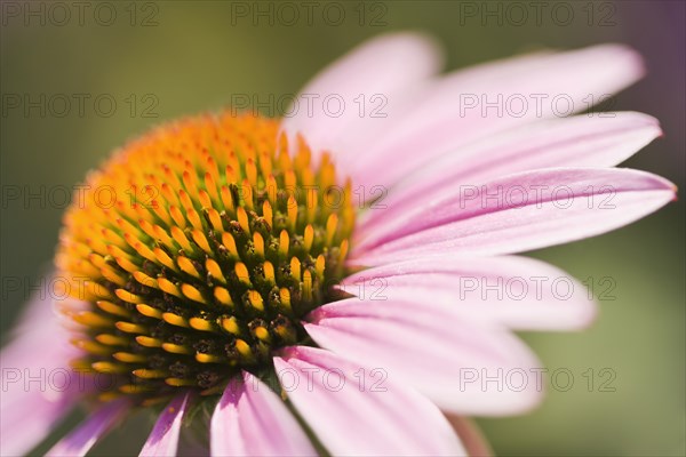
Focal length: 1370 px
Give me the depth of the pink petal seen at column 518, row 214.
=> roughly 5.4 inches
